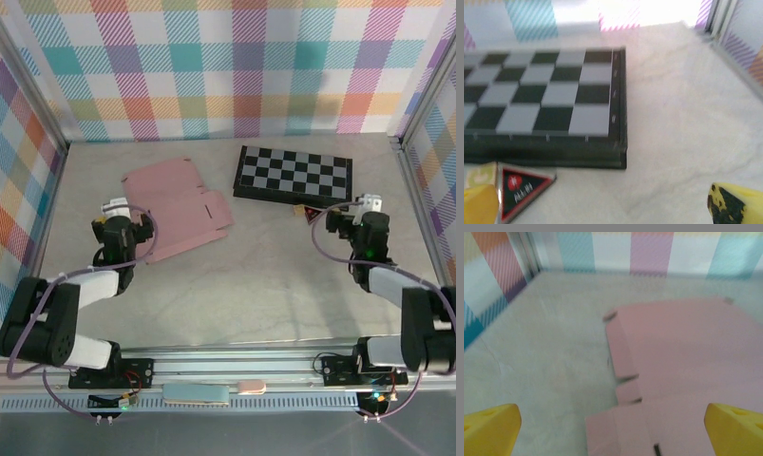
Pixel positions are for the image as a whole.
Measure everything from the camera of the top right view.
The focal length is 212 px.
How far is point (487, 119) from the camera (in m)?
0.23
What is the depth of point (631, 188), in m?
0.21
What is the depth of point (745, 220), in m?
0.07
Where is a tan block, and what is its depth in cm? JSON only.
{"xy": [481, 174], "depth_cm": 21.9}
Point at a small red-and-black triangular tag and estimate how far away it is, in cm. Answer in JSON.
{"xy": [521, 189], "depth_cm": 21.1}
